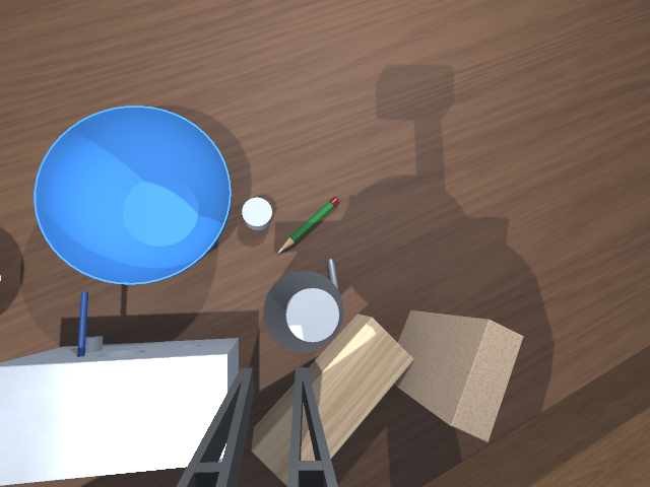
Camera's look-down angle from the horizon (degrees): 78
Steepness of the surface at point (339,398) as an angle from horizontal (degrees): 0
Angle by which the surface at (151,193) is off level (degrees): 0
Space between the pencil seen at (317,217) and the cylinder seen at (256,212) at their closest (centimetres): 2.5
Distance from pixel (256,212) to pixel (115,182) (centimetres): 14.1
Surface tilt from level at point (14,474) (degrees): 0
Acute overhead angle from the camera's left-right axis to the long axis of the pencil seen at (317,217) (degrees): 44
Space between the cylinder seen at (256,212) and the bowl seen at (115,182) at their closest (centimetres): 2.0
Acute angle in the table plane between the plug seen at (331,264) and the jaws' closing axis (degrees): 81
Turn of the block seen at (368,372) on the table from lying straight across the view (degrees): 46
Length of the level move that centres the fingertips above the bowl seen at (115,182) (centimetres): 15.5
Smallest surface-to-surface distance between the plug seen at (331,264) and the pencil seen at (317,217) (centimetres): 3.7
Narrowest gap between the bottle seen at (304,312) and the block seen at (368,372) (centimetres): 2.7
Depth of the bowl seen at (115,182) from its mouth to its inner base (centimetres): 7.0
